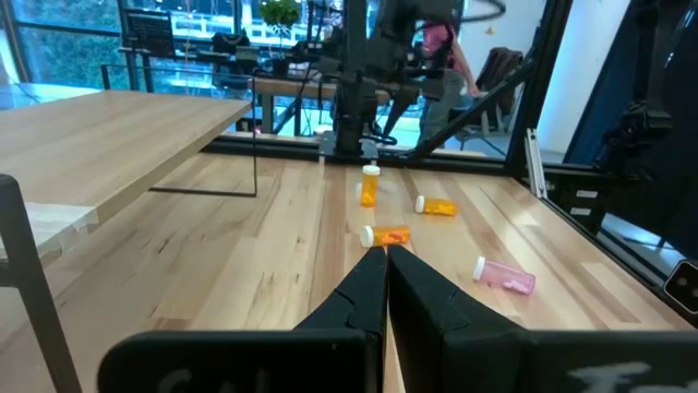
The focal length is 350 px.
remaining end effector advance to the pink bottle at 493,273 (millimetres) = 254
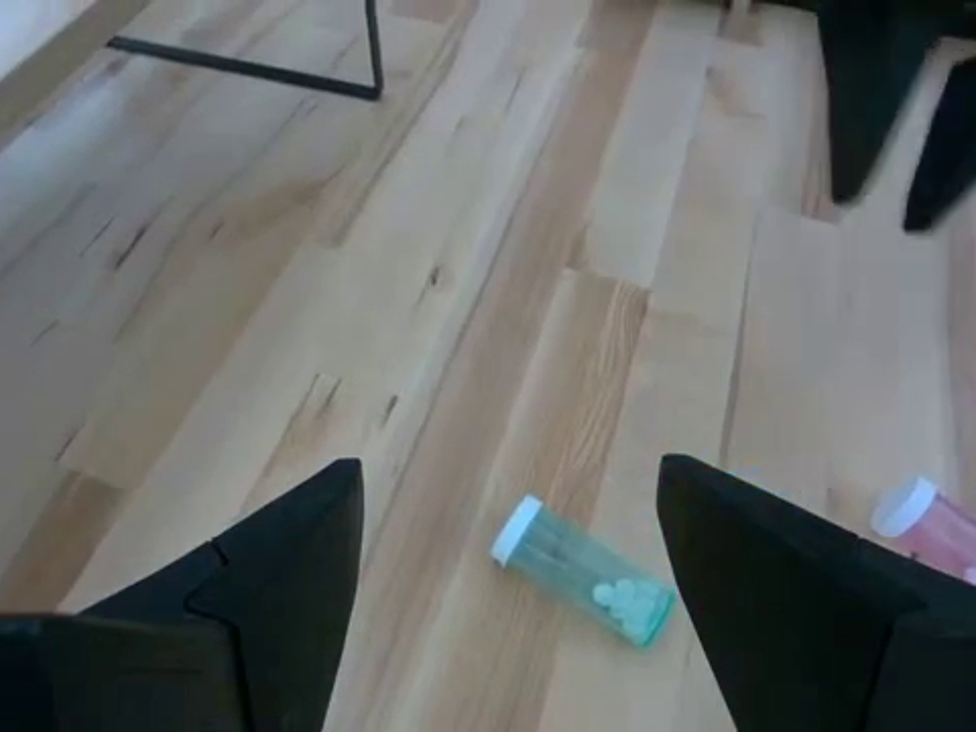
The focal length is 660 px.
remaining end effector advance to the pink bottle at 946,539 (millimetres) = 113
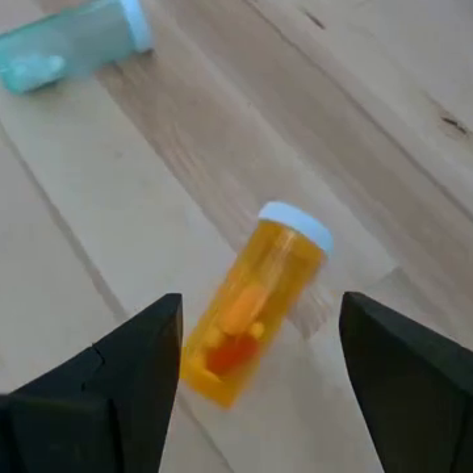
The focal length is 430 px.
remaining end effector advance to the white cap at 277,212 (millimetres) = 32
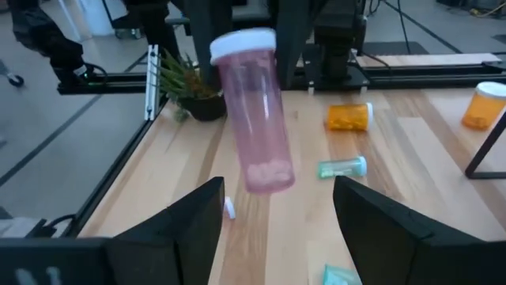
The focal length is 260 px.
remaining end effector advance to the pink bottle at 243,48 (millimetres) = 9
